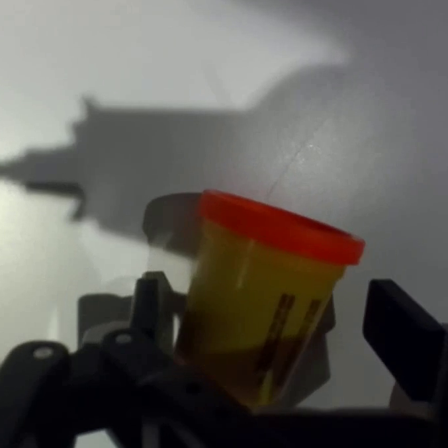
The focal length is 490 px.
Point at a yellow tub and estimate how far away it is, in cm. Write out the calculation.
Pixel: (259, 285)
Edges: (195, 262), (316, 330)
Apparent size = sqrt((316 - 195)^2 + (330 - 262)^2) = 139 px
Real size ≈ 4.0 cm
Distance = focal length * real size / apparent size = 490 * 4.0 / 139 = 14.1 cm
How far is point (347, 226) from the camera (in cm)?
18.5
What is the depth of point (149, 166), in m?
0.171
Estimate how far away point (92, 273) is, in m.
0.171
